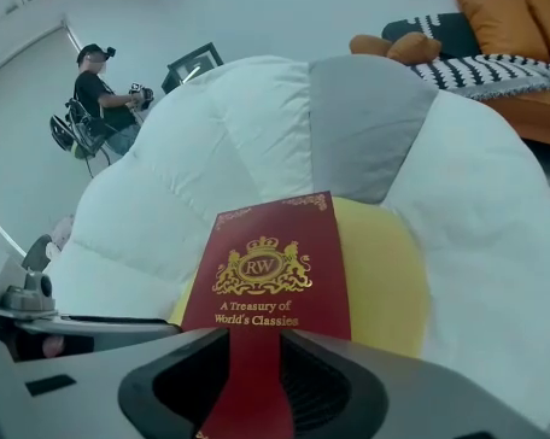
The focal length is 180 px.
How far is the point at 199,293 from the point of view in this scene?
7.21 inches

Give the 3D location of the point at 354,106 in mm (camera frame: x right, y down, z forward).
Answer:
(143, -203, 296)

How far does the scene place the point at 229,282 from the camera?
181 mm

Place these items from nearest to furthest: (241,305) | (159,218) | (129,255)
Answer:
(241,305) → (129,255) → (159,218)

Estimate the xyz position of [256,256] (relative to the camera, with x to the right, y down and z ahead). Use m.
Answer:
(-0.020, 0.040, 0.195)

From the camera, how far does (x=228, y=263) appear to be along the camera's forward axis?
20.0 cm

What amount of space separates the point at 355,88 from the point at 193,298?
0.427 meters

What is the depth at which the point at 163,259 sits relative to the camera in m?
0.297

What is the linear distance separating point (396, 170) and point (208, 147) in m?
0.350

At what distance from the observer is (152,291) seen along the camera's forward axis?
0.259m

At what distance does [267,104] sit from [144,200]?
0.313m

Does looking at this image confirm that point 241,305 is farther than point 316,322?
Yes

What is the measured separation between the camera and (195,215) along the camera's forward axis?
1.171 ft

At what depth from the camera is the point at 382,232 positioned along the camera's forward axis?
9.30 inches

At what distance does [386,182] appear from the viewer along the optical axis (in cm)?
29.2

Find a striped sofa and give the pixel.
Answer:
(544, 48)

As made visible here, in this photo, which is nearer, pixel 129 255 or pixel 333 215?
pixel 333 215

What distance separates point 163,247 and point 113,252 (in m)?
0.098

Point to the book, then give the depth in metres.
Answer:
(274, 264), 0.180 metres
